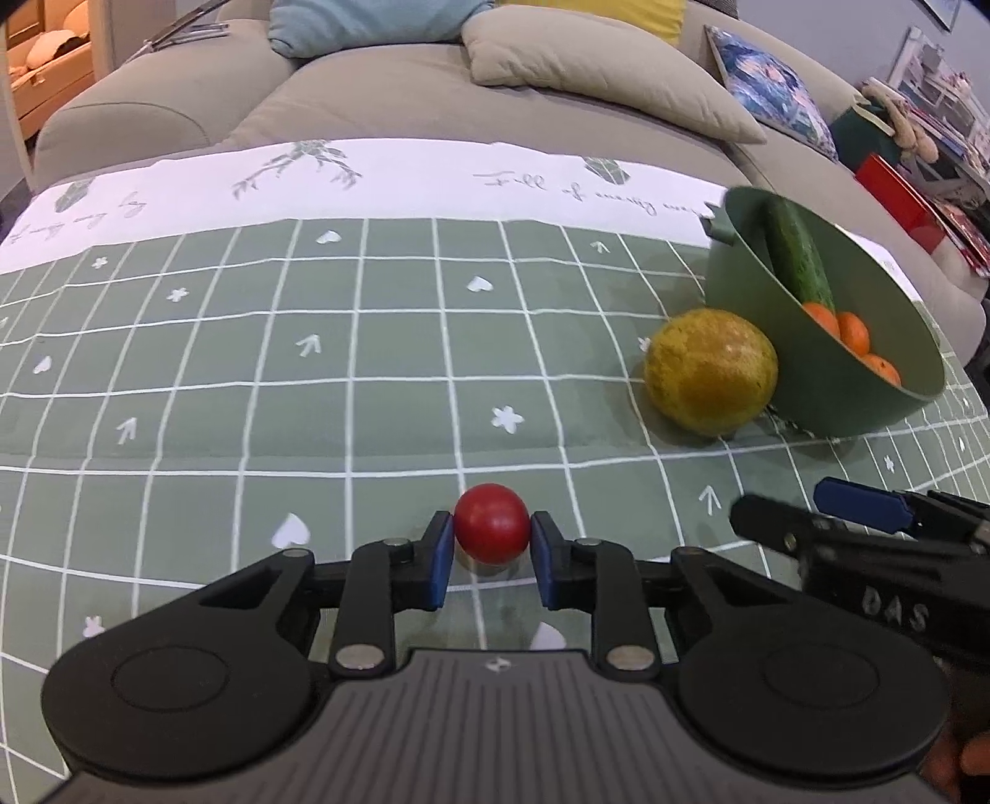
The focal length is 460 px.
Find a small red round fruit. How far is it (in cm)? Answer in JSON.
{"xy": [489, 514], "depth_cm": 14.8}
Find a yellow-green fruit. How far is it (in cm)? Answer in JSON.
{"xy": [710, 375], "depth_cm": 19.1}
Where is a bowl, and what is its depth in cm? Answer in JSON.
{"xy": [826, 392], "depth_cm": 20.0}
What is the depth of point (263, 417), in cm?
19.6
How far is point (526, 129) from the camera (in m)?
0.45
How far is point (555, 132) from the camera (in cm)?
45.7
